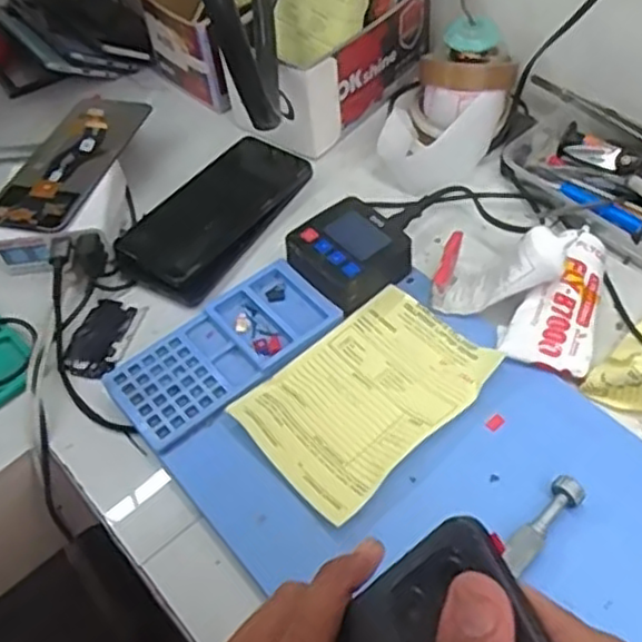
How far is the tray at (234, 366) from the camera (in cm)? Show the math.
Edges: (128, 419), (309, 286)
Real span ≈ 15.2 cm
Span in the image = √((309 − 128)² + (419 − 286)²) = 225 px
Focal length ≈ 760 px
Distance = focal length × real span / span in the image = 760 × 15.2 / 225 = 51.3 cm
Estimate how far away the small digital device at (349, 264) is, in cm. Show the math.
Edges: (307, 281), (400, 221)
Real span ≈ 8.1 cm
Span in the image = √((400 − 307)² + (281 − 221)²) = 111 px
Distance = focal length × real span / span in the image = 760 × 8.1 / 111 = 55.5 cm
